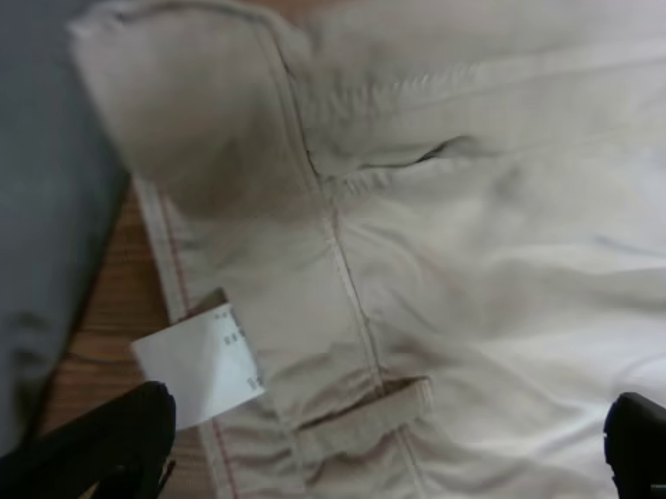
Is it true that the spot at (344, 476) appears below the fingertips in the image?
Yes.
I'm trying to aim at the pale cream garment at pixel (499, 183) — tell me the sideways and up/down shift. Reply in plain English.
The offset is 4.4 cm right and 1.3 cm up.
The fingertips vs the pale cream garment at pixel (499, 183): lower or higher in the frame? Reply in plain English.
In the frame, the fingertips appear lower than the pale cream garment at pixel (499, 183).
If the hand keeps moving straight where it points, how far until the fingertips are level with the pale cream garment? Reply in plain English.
I'd say 11.1 cm.
